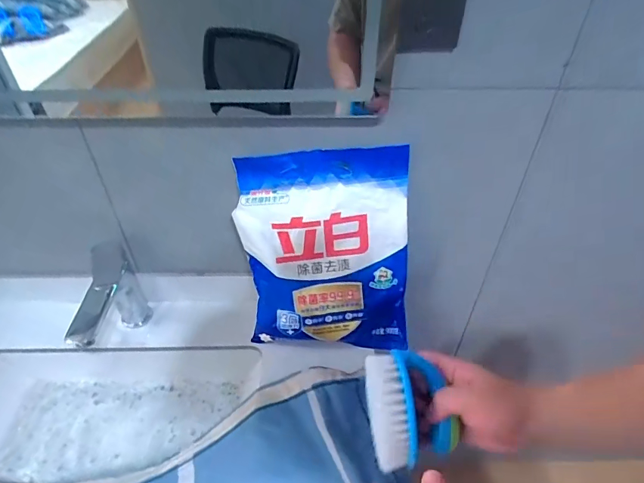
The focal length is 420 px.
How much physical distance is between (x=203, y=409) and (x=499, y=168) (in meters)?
0.604

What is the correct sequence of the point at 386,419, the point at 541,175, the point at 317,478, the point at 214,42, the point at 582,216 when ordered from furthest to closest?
the point at 214,42 > the point at 582,216 > the point at 541,175 > the point at 317,478 > the point at 386,419

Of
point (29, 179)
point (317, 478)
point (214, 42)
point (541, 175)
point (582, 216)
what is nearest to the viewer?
point (317, 478)

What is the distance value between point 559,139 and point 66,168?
66.9cm

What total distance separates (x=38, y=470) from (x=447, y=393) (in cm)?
59.5

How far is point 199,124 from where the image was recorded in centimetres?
52.0

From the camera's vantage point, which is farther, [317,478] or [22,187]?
[22,187]

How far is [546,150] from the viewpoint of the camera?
59.4 cm

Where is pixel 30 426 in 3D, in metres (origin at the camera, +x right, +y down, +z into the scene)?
(-0.447, 0.285, 0.645)

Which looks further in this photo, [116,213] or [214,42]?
[214,42]

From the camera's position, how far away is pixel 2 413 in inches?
25.90

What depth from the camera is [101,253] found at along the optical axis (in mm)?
587

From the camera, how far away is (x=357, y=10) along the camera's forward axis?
0.818m

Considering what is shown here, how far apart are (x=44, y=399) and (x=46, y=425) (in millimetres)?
45

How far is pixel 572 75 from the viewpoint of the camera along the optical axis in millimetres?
492

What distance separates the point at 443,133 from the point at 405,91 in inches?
4.62

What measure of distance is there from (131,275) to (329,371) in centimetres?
34.6

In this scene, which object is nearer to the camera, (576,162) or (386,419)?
(386,419)

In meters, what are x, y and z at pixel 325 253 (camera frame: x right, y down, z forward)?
(0.005, 0.017, 0.613)

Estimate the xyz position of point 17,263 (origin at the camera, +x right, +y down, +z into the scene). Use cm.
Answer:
(-48.2, 3.5, 66.6)

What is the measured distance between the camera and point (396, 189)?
0.588 metres

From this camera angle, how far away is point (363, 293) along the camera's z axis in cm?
63.5

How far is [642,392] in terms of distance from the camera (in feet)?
1.173
